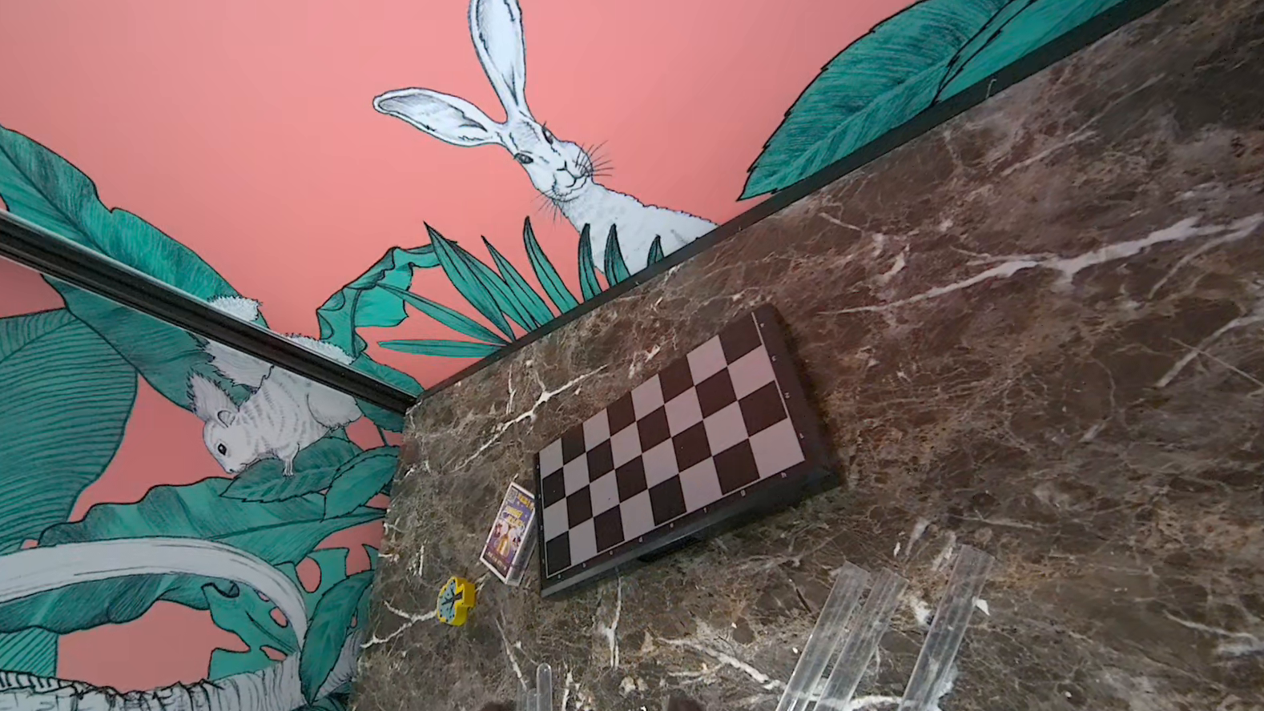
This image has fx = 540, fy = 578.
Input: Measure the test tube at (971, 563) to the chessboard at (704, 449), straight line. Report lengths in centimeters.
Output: 18.1 centimetres
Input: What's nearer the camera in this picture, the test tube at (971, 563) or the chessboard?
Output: the test tube
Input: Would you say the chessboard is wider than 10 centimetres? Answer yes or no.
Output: yes
